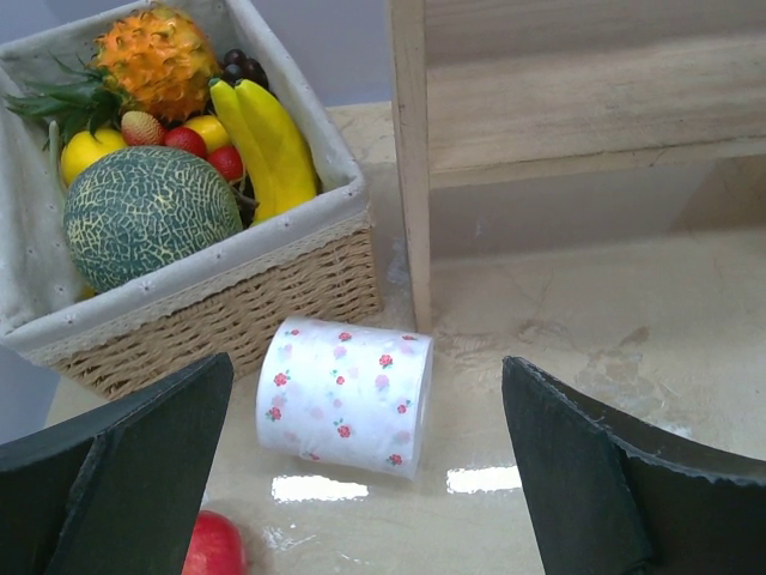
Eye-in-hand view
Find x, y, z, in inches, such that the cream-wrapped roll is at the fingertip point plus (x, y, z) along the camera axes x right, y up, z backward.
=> (-1.0, -2.0, -6.8)
